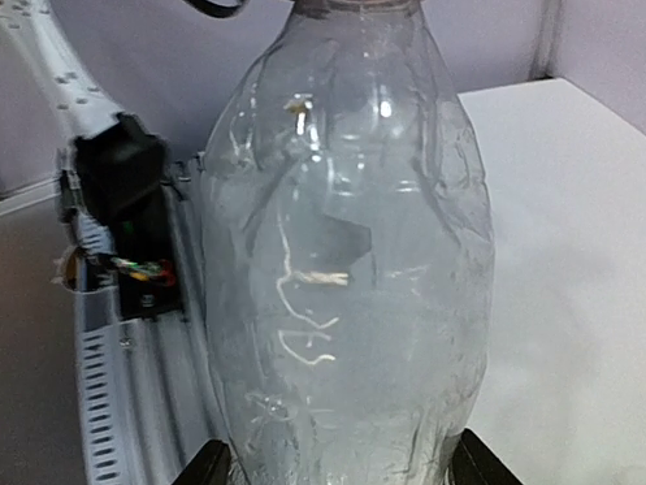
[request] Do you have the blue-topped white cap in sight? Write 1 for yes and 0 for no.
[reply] 0
[request] Locate a bottle and estimate the distance from the camera (millimeters).
[reply] [346, 265], 71 mm
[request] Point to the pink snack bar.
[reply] I don't see the pink snack bar anywhere in the frame.
